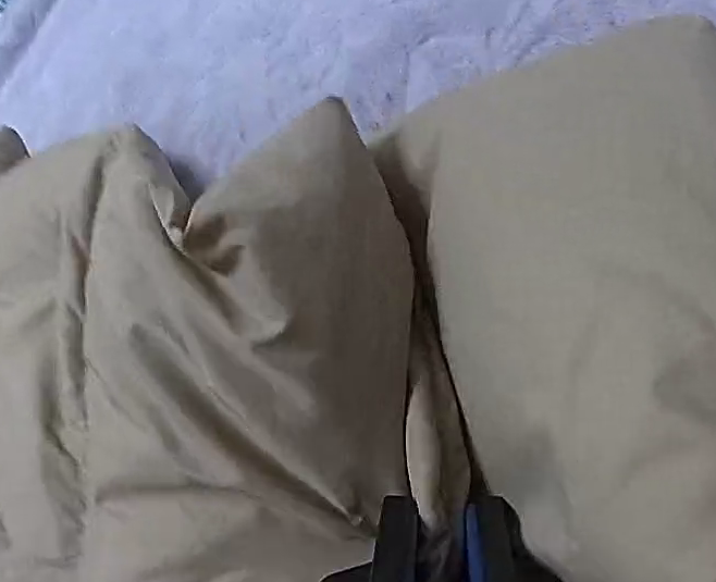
Question: Give the depth of pixel [535, 502] relative to the camera. I need it in cm. No need to be exact. Don't use digits.
Answer: eleven centimetres

Question: Give the depth of pixel [565, 112] relative to the camera. I need it in cm. No need to be exact. Don't use digits.
Answer: thirteen centimetres

Question: Give the depth of pixel [481, 391] relative to the camera. I need it in cm. No need to be exact. Don't use digits.
Answer: thirteen centimetres

Question: Give the depth of pixel [461, 70] relative to the camera. I need it in cm. No need to be exact. Don't use digits.
Answer: twenty centimetres

